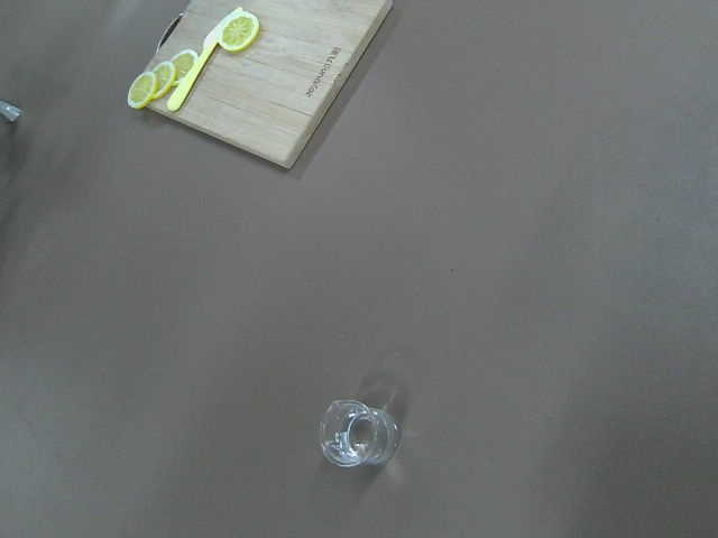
[request] How far is it from point x=181, y=405 over to point x=385, y=99 in centimeters?
[reply] 40.0 centimetres
[request] How far apart are point x=5, y=268 and point x=677, y=474 in real space, point to point in centimeters?
[reply] Around 84.9 centimetres.
[request] What depth does the camera see point x=385, y=99 at in centimeters?
[reply] Roughly 58.0 centimetres.
